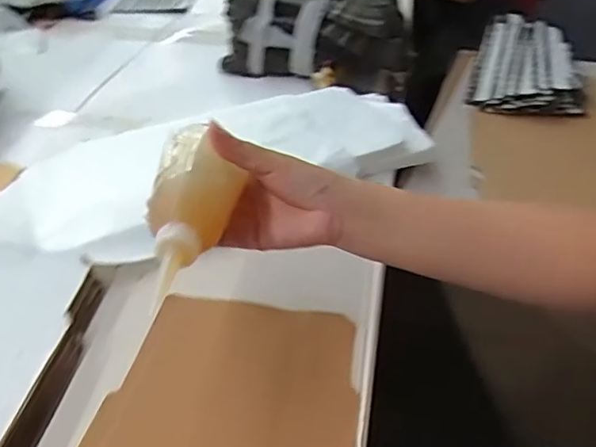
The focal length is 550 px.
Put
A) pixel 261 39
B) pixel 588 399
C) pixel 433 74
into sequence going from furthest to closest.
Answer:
pixel 433 74, pixel 261 39, pixel 588 399

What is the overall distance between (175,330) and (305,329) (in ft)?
0.454

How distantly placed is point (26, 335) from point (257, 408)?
267 millimetres

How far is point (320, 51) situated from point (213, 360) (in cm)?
47.8

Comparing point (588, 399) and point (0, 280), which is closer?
point (0, 280)

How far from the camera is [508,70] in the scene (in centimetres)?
92.1

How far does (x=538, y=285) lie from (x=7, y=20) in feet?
3.364

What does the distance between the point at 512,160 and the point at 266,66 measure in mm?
399

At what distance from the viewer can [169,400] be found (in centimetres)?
58.1

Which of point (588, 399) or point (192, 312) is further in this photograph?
point (588, 399)

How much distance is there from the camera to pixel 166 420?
0.580 metres

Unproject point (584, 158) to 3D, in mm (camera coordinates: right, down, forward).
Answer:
(420, -94, 871)

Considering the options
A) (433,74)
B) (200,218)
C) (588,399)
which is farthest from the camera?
(433,74)

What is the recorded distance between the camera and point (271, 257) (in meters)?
0.453

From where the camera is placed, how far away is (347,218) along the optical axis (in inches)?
17.00

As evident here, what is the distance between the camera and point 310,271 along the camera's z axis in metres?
0.461

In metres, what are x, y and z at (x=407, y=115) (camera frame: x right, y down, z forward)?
(0.135, -0.134, 0.720)

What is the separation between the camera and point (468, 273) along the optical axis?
453mm

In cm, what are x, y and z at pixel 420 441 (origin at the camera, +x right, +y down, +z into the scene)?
(17.7, 31.7, 80.3)

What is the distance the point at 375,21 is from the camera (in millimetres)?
815

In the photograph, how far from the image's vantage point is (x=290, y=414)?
0.599 metres

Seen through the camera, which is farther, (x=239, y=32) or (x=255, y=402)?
(x=239, y=32)

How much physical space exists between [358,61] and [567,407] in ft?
1.817
